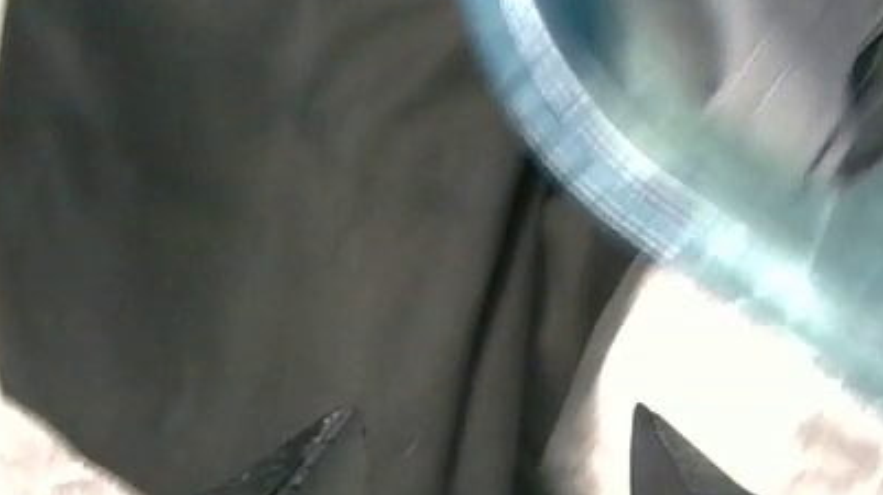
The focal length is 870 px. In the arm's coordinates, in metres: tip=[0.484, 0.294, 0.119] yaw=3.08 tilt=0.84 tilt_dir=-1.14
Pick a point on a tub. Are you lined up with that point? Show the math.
Tub: pixel (573, 161)
Going straight down, the gripper lands at: (681, 336)
Error right in the picture ~ 0.008 m (as if seen from straight overhead; perspective puts the point's pixel left of the landing spot)
Error up in the picture ~ 0.046 m
Picture right, in the arm's axes = (cos(yaw), sin(yaw)) = (cos(3.08), sin(3.08)) = (-0.998, 0.062)
Picture up, in the arm's axes = (-sin(yaw), cos(yaw)) = (-0.062, -0.998)
Move = error right * picture right + error up * picture up = 0.008 * (-0.998, 0.062) + 0.046 * (-0.062, -0.998) = (-0.011, -0.045) m
New position = tip + move = (0.484, 0.294) + (-0.011, -0.045) = (0.473, 0.249) m
Length of the move = sqrt((-0.011)**2 + (-0.045)**2) = 0.046 m
Lined up (within 0.02 m)? 0.046 >= 0.02, so no
